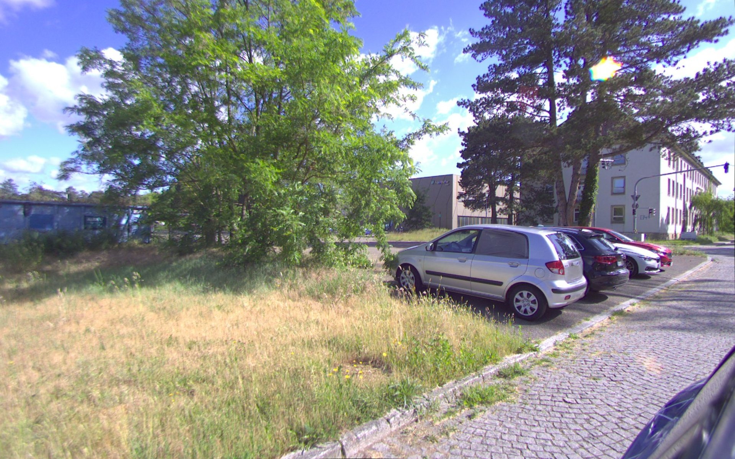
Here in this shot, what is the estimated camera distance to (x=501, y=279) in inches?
254

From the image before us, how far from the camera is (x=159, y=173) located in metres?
11.3

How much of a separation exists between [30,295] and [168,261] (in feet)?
9.70

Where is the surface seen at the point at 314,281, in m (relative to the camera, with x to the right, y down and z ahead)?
(-0.93, 1.05, 7.36)

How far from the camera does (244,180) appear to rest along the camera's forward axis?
7.48 metres

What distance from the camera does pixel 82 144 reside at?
1169cm

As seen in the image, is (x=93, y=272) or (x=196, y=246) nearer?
(x=93, y=272)

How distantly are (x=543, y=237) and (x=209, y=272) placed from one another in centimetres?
657

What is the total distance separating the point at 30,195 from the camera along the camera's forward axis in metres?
14.3

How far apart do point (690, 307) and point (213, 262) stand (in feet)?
32.7

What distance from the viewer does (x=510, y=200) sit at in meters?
48.7

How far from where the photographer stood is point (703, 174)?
66.4m

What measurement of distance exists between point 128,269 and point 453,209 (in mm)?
60514

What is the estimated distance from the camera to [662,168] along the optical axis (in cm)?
4396

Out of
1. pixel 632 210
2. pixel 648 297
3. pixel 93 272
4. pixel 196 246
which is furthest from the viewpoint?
pixel 632 210

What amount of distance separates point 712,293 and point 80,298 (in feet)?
42.7

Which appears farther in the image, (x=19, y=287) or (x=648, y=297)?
(x=648, y=297)

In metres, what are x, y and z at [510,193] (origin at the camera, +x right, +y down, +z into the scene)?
(19.59, -4.07, 50.53)

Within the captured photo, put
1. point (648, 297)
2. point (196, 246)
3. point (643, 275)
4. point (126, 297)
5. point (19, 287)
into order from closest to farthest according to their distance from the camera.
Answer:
point (126, 297) < point (19, 287) < point (648, 297) < point (196, 246) < point (643, 275)

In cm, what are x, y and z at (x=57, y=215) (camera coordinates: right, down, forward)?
(-1061, -31, 1322)

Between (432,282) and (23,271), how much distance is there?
8.91m

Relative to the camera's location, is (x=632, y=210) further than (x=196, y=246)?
Yes

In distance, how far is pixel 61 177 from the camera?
399 inches
